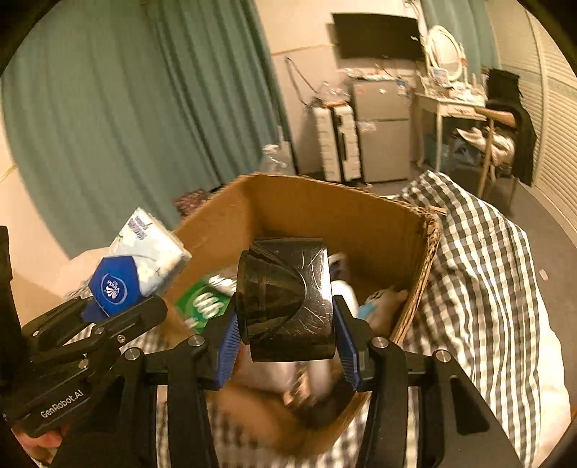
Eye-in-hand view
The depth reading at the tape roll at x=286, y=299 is 0.105 m.
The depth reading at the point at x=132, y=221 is 0.127 m.
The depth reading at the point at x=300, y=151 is 1.909 m.
